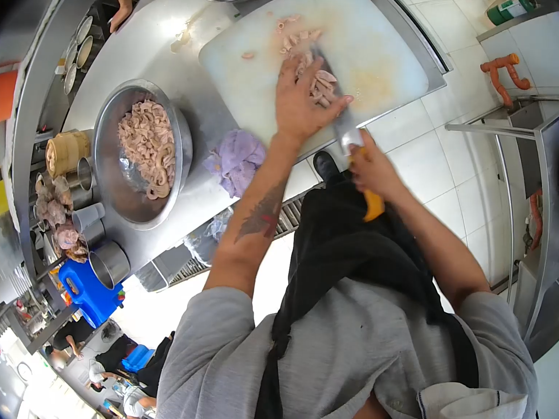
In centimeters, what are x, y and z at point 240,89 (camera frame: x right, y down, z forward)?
(-8.5, -25.7, 42.4)

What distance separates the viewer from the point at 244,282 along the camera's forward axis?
31.9cm

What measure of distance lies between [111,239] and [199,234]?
17.76 inches

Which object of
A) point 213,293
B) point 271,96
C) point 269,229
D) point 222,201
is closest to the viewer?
point 213,293

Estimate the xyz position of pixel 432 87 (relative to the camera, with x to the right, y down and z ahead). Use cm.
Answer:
(31.4, -26.1, 33.3)

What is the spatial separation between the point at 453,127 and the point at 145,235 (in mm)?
1710

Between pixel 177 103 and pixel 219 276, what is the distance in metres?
0.44

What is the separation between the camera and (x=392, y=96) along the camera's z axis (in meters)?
0.35

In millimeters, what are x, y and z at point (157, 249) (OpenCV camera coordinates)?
(-422, 133, 682)

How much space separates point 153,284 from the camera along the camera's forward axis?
1392 millimetres

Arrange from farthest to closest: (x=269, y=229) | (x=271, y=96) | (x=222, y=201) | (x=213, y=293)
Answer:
(x=222, y=201)
(x=271, y=96)
(x=269, y=229)
(x=213, y=293)

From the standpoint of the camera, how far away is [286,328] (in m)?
0.22

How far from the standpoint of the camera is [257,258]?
373 mm

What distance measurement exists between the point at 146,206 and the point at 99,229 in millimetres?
417

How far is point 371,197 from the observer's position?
0.40m

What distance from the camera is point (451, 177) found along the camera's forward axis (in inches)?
44.83

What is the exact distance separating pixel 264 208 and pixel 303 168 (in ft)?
3.48

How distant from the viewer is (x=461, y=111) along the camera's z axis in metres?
0.97

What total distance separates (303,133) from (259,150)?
11.9cm

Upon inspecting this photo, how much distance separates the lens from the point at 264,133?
0.45 metres

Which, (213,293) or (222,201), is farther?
(222,201)

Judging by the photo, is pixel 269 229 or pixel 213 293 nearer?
pixel 213 293
